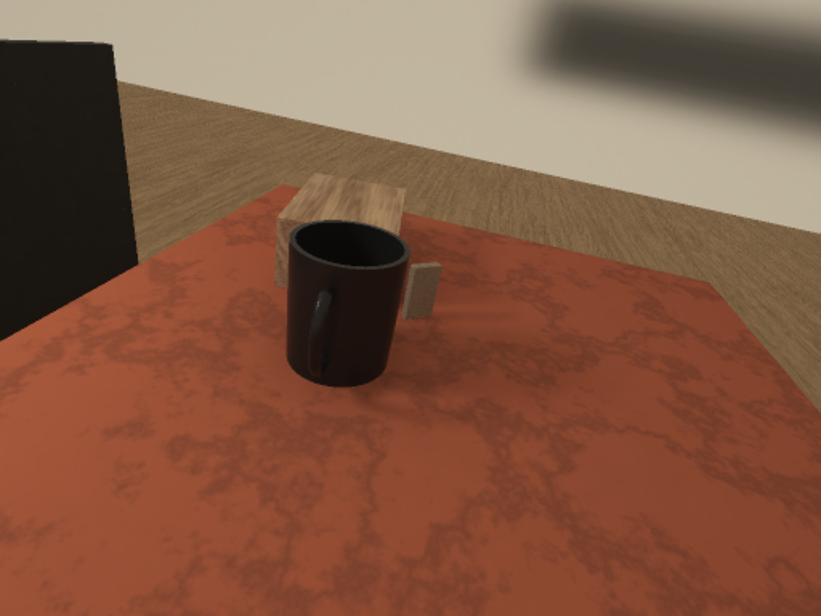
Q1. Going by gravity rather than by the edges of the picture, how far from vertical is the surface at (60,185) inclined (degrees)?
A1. 0

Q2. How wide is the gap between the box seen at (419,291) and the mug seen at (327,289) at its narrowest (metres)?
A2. 0.053

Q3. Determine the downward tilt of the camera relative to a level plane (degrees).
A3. 29

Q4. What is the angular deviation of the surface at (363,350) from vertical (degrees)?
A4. 2

